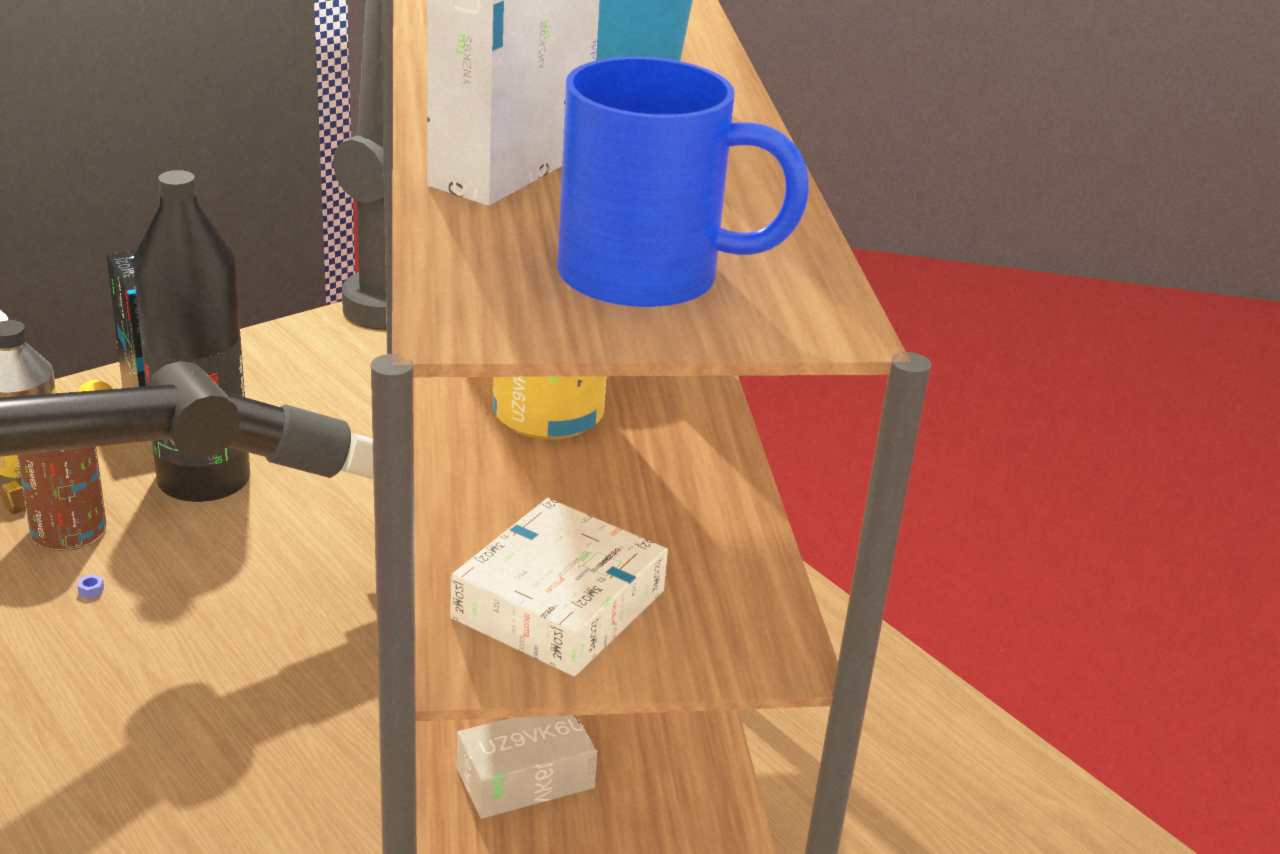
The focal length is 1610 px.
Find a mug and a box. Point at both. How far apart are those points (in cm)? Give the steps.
Mug: at (657, 181), depth: about 67.0 cm
Box: at (525, 762), depth: about 93.8 cm
Gap in the image plane: about 30.8 cm
Depth gap = 93.8 - 67.0 = 26.8 cm
Total distance = sqrt(gap in the image plane^2 + depth gap^2) = sqrt(30.8^2 + 26.8^2) = 40.8 cm
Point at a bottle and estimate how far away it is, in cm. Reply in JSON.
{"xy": [190, 326], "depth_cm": 141.6}
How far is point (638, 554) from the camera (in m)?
0.812
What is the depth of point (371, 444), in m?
1.324
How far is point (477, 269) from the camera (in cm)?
72.1
